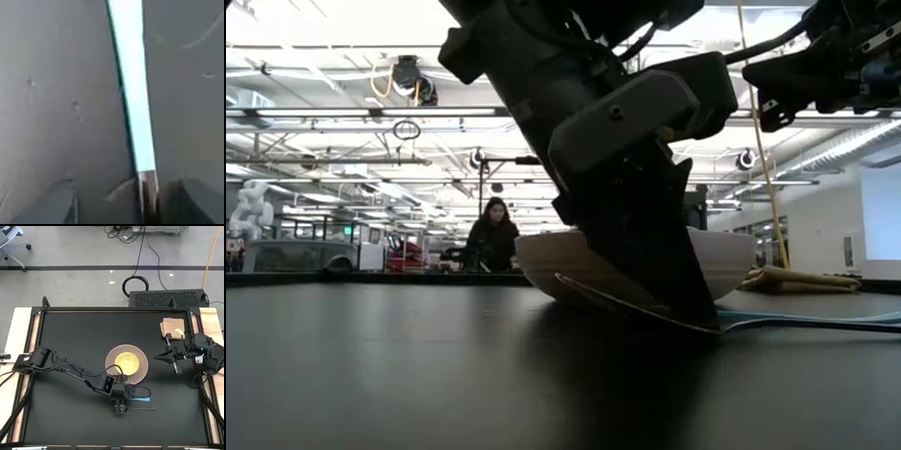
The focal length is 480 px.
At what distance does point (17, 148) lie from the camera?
10.4 centimetres

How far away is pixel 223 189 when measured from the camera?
0.106 m

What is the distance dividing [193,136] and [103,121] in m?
0.020

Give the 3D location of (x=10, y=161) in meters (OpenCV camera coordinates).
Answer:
(-0.022, 0.011, 0.103)

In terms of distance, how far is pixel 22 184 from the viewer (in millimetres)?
102

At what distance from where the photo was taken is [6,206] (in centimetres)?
10.1

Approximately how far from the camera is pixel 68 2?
0.366ft

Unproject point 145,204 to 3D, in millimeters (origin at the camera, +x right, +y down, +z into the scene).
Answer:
(7, 20, 104)

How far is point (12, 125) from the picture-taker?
105 mm

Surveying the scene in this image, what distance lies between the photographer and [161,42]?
112 millimetres

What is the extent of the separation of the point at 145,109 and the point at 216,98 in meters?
0.016

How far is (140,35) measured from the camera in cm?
11.1

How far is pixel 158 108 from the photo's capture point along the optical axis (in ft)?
0.355

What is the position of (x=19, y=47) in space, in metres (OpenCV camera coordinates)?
(-0.021, -0.015, 0.108)
